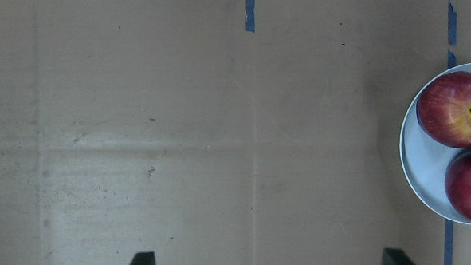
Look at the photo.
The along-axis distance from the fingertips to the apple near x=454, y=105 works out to 205 millimeters.
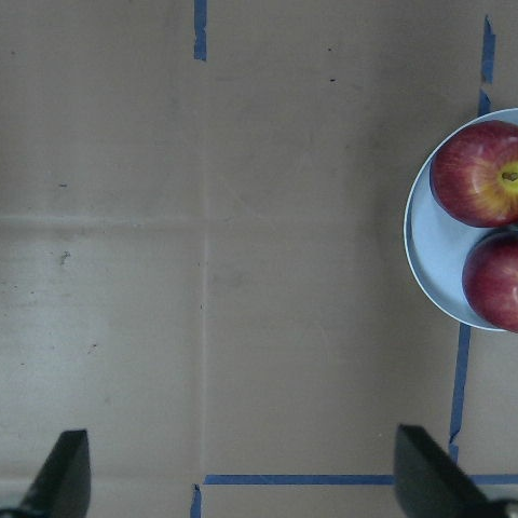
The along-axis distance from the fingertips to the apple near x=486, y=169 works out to 195 millimeters.
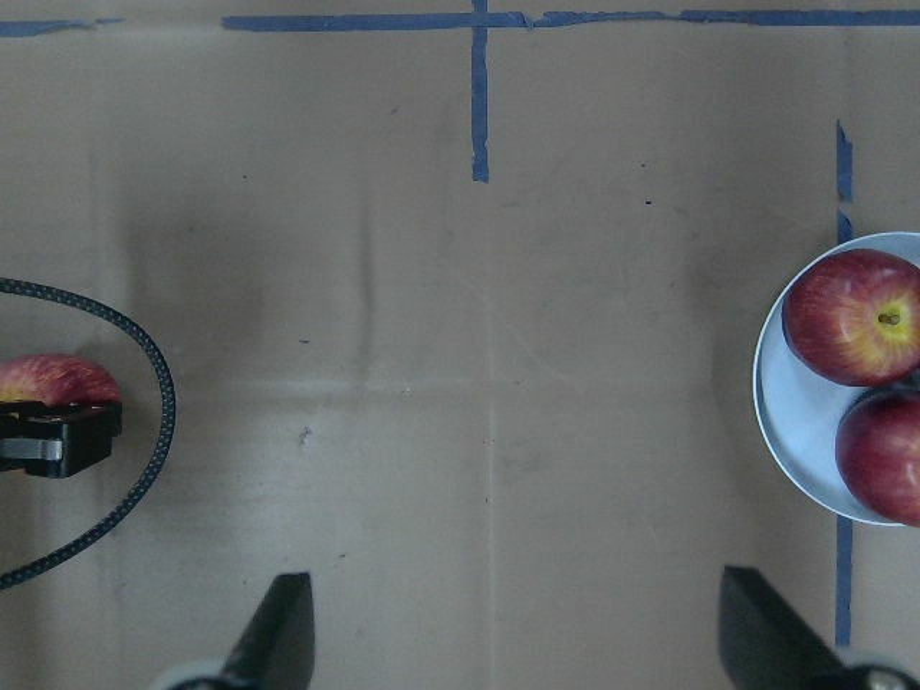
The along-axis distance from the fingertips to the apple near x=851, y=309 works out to 204 millimeters.
